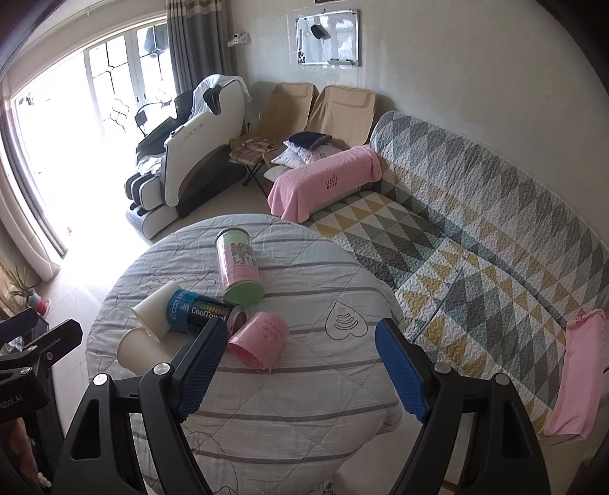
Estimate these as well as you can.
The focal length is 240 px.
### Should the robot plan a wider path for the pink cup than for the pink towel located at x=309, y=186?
no

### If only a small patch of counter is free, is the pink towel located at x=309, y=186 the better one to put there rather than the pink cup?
no

